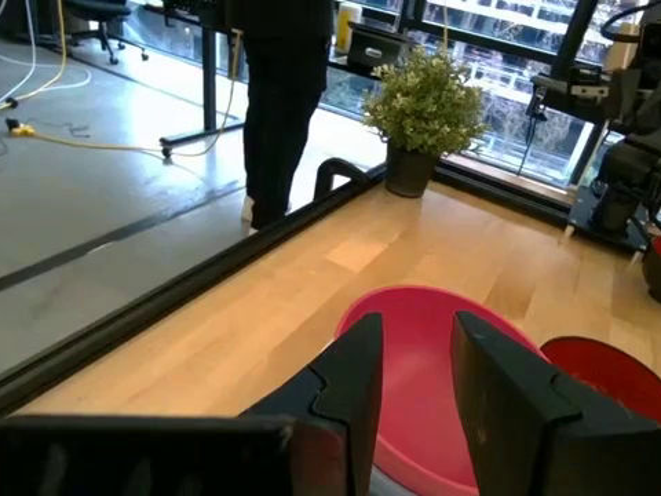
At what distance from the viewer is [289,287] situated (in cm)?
47.5

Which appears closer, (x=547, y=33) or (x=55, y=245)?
(x=55, y=245)

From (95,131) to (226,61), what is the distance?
128.6 cm

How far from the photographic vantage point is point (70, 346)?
36.1 cm

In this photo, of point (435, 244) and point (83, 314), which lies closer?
point (435, 244)

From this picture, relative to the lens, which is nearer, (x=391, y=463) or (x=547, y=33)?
(x=391, y=463)

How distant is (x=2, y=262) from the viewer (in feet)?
5.515

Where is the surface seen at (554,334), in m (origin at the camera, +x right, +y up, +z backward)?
(0.244, -0.094, -0.461)

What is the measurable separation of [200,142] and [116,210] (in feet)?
3.116

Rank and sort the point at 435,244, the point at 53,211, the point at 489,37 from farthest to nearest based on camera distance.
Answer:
the point at 489,37 > the point at 53,211 > the point at 435,244

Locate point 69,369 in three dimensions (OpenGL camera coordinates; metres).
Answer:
(-0.196, -0.092, -0.354)

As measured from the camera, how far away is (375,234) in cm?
59.2

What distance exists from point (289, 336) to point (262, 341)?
0.083 feet

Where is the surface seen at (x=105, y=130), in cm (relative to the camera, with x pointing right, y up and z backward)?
(-133.9, 70.5, -280.5)

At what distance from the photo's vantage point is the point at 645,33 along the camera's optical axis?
454 mm

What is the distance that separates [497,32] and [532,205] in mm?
2610

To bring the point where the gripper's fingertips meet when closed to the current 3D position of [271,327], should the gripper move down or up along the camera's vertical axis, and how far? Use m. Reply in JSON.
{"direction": "down", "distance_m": 0.054}

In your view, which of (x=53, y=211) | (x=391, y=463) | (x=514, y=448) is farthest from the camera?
(x=53, y=211)

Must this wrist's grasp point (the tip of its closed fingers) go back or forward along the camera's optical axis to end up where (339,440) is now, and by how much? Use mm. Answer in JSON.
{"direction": "back", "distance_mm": 54}

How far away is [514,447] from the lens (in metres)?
0.064

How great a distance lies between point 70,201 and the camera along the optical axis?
2.090m

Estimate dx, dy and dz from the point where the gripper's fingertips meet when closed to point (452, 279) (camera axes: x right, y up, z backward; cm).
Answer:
(12.7, -1.7, -41.8)

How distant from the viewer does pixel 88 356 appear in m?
0.365

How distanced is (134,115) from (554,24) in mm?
2755

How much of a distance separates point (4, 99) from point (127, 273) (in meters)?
1.958

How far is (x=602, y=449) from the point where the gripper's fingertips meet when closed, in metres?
0.066

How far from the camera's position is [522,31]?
2.745 meters
